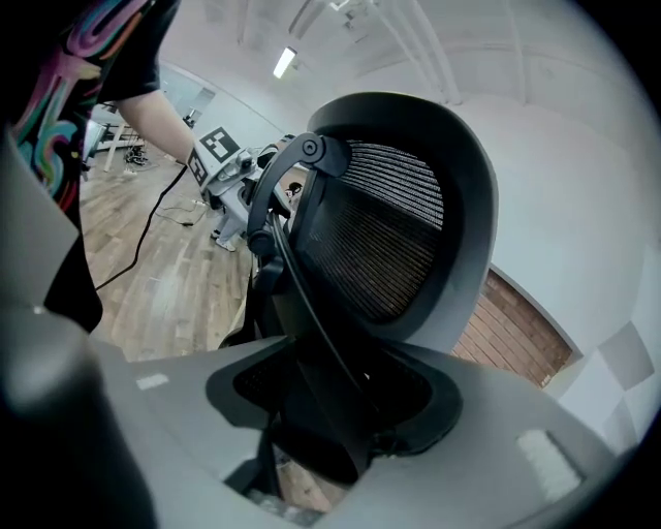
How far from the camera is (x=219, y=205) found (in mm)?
226

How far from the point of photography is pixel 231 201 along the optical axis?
8.52 inches
